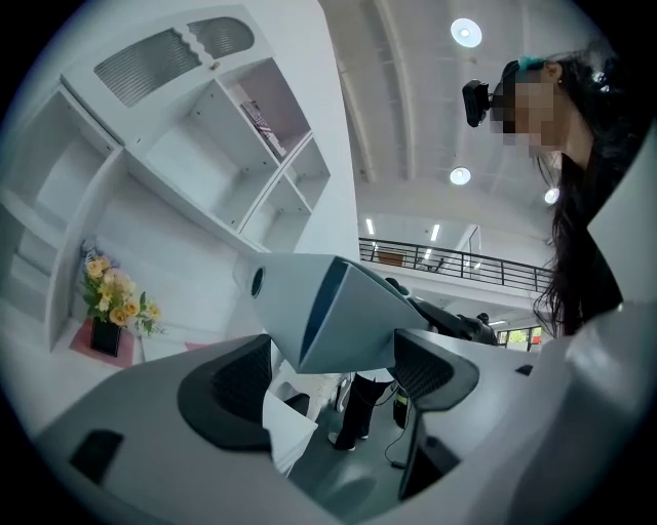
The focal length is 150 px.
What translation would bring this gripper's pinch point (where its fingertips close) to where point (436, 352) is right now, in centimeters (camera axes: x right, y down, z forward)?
(3.7, -1.4, -5.8)

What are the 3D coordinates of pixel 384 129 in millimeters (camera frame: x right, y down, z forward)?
(1693, -4118, 3915)

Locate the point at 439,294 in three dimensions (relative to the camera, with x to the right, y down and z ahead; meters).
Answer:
(2.969, 0.958, 3.678)

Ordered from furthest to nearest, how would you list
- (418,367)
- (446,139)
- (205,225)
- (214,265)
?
(446,139)
(214,265)
(205,225)
(418,367)

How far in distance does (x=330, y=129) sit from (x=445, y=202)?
561.2 cm

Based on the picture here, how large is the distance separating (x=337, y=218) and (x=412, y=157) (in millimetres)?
4872

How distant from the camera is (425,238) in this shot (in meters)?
5.837

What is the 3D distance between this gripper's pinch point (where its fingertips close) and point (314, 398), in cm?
122.1

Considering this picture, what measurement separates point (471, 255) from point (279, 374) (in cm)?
548.8

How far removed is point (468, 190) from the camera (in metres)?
4.252

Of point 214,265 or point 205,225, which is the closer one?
point 205,225

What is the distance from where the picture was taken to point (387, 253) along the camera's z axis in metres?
4.906

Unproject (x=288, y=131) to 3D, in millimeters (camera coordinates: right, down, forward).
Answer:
(-230, -707, 698)

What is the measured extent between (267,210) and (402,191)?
6055mm

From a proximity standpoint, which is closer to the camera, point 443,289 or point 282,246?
point 282,246

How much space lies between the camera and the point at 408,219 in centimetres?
579.8

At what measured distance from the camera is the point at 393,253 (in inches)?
188.28

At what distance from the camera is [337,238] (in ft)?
5.774

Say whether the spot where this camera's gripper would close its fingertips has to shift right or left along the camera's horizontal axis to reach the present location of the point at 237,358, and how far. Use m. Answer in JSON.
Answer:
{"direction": "left", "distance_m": 0.045}

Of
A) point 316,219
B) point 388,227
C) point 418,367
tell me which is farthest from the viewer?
point 388,227

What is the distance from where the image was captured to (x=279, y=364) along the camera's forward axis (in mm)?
1064

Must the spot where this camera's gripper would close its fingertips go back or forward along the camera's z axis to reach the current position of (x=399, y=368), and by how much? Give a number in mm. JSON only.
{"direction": "back", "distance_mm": 34}

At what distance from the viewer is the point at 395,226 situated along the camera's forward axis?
6134mm

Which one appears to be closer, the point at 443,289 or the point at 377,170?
the point at 443,289

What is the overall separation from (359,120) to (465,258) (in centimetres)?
552.0

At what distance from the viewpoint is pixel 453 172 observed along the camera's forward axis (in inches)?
121.44

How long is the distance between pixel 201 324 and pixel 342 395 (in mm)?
1794
